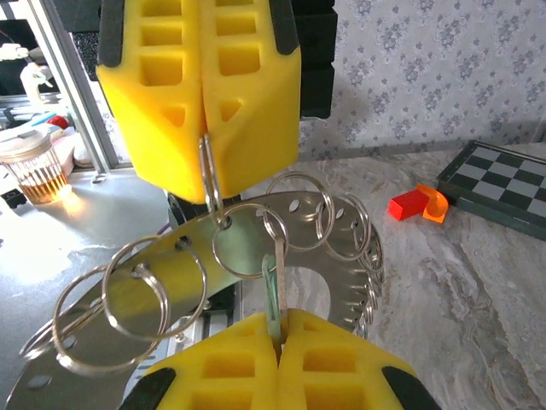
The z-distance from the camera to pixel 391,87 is 69.3cm.
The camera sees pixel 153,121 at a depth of 7.4cm.
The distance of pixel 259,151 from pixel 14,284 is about 56.9cm.
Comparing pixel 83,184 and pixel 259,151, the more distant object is pixel 83,184.
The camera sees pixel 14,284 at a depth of 48.6cm.
